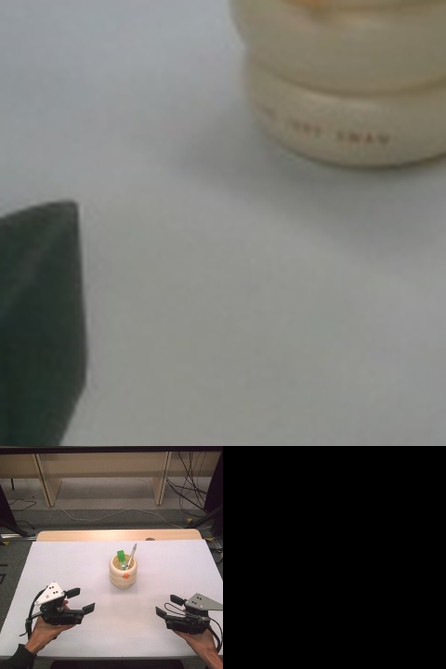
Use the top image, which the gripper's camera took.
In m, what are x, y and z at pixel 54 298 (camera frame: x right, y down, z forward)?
(-0.018, 0.008, 0.091)

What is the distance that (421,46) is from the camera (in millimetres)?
254

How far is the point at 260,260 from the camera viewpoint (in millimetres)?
269

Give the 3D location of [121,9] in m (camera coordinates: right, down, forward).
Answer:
(-0.051, -0.109, 0.414)

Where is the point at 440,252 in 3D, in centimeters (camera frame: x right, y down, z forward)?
(7.1, 1.0, 26.0)

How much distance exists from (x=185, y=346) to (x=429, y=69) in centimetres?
11.8

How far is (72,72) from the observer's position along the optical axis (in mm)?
374

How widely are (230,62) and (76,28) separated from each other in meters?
0.090

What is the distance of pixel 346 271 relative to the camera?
0.852ft

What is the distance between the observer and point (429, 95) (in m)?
0.269

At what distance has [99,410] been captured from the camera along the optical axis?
0.235 meters

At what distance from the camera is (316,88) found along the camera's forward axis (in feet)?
0.896

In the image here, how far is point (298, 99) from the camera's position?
280 mm

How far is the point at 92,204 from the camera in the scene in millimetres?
303
